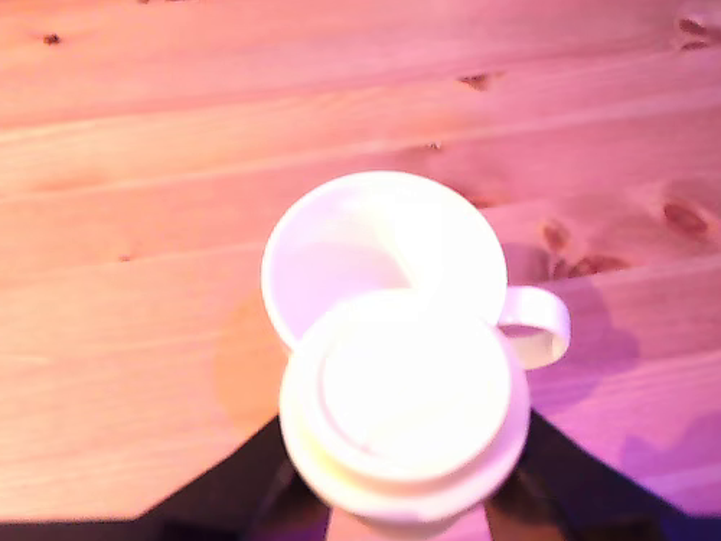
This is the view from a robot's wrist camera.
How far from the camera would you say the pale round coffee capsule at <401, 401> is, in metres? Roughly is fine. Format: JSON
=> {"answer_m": 0.09}
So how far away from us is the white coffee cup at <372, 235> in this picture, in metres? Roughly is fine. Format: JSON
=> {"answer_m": 0.24}
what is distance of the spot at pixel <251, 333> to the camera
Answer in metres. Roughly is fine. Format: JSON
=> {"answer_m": 0.29}
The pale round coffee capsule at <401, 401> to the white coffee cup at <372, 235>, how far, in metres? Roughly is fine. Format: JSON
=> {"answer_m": 0.16}
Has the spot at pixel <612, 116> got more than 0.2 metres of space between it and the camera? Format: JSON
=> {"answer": true}
